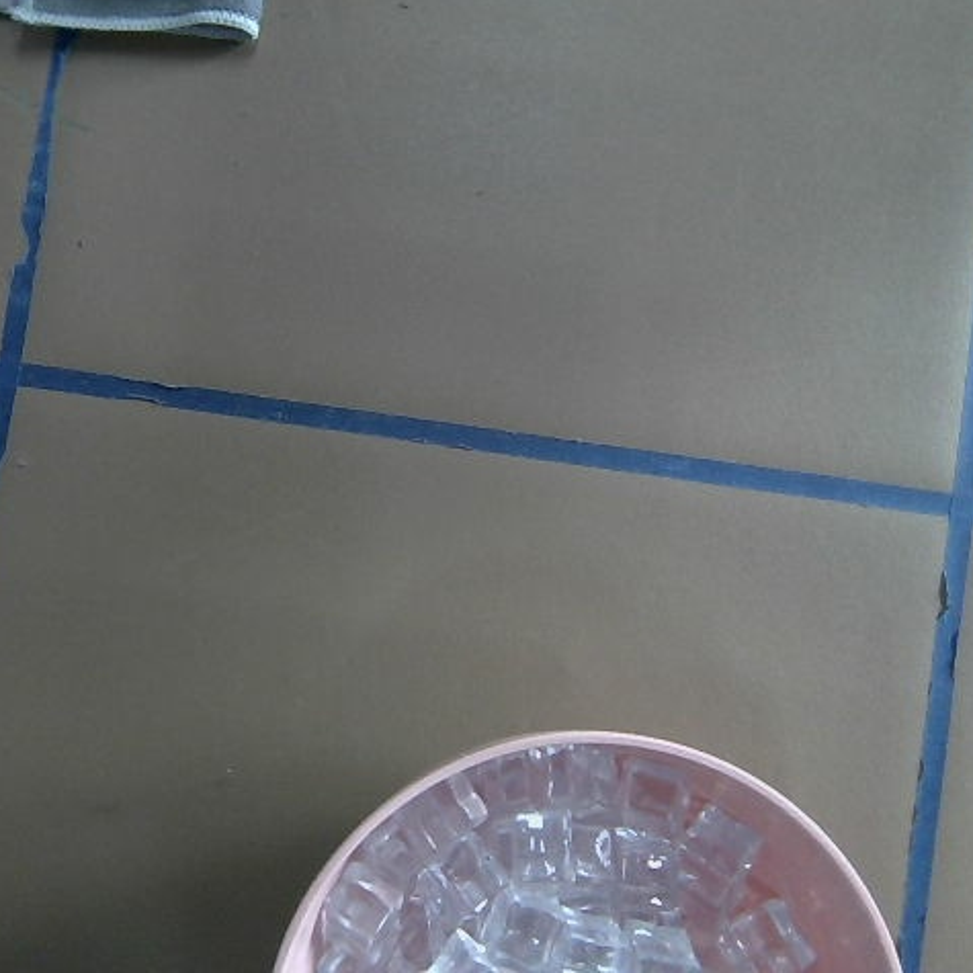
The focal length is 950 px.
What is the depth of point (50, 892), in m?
0.387
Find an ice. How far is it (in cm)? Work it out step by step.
Pixel: (720, 849)
Edge pixels: (695, 893), (738, 821)
Span in pixels = √((738 − 695)² + (893 − 821)²) = 84 px
Physical span ≈ 3.0 cm
Distance from the camera = focal length × physical span ÷ span in pixels = 950 × 3.0 ÷ 84 = 33.9 cm
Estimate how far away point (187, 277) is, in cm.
40.0
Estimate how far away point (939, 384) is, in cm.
40.1
